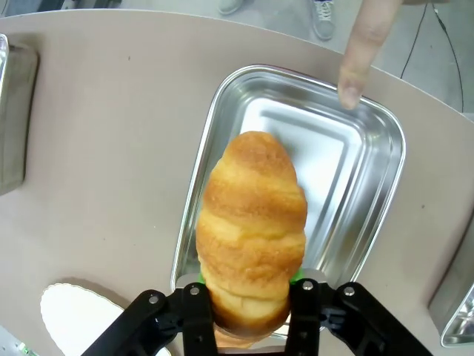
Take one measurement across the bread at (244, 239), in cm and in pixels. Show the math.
Physical span ≈ 4.6 cm
Edge pixels: (195, 239), (306, 239)
Span in the image = 306 − 195 = 111 px
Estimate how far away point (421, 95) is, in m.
0.182
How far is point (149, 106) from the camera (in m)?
0.213
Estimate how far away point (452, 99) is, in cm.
94.1
